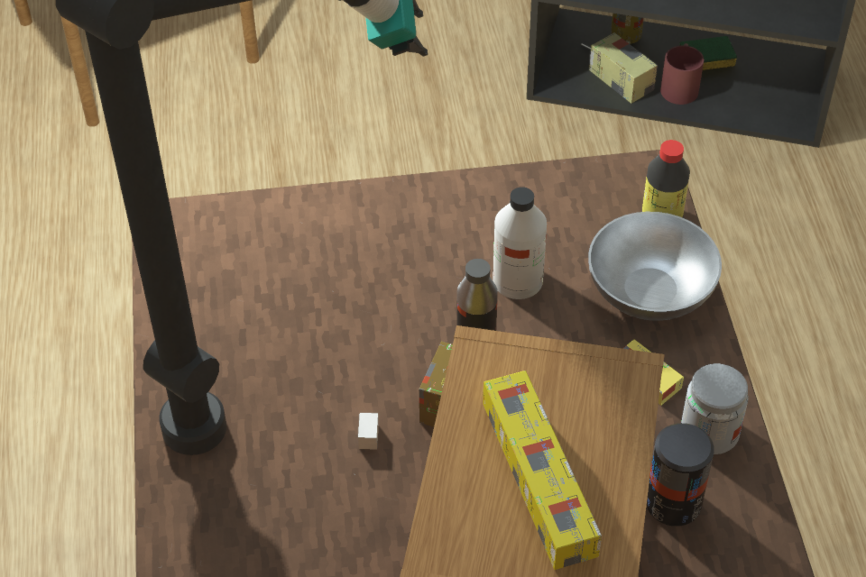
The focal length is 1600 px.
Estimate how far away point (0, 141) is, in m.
3.354
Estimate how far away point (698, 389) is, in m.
1.869
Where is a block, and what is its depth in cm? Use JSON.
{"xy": [368, 431], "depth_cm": 192.3}
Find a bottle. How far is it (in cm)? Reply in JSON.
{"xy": [667, 180], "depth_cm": 208.5}
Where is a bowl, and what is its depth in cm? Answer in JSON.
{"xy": [654, 265], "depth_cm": 211.6}
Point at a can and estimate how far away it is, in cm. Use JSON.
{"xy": [679, 473], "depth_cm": 177.6}
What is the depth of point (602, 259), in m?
2.095
